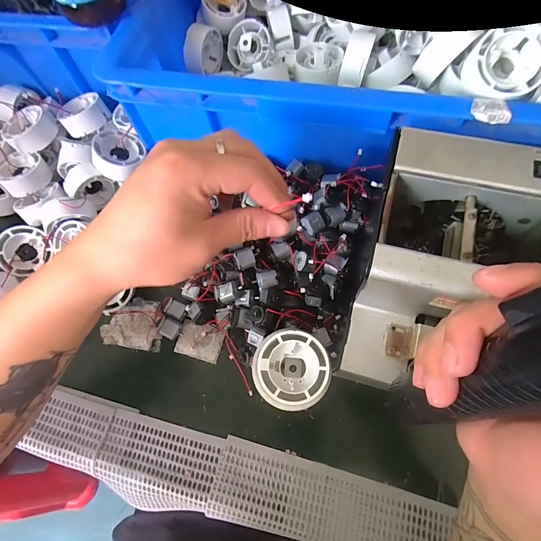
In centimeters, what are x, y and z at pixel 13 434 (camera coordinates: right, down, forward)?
(-18.5, 11.7, 24.2)

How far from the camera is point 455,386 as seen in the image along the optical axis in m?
0.16

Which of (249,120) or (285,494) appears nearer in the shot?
(285,494)

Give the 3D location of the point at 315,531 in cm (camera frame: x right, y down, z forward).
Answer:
(3.9, 22.6, 29.2)

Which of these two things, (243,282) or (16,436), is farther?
(243,282)

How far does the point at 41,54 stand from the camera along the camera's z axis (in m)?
0.39

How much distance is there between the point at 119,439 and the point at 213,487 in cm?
10.2

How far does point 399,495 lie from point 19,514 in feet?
3.12

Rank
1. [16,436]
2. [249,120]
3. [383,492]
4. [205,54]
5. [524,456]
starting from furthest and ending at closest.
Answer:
[205,54]
[249,120]
[383,492]
[16,436]
[524,456]

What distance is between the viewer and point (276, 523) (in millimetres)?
299

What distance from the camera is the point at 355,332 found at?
0.27m

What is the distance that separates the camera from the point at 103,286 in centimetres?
19.8

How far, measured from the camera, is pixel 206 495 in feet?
1.01

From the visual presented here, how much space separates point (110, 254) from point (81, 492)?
1.05 meters

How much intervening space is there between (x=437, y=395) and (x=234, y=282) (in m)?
0.21

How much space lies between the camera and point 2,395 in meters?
0.22

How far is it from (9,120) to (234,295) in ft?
1.12

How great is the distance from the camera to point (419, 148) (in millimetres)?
243

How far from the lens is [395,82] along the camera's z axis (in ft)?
1.10

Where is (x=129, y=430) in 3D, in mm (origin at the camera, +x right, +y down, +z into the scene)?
(-138, 156, 330)

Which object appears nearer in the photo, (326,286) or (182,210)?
(182,210)

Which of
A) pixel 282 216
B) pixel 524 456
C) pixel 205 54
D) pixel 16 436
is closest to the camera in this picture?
pixel 524 456

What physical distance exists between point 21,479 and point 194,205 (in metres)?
0.93
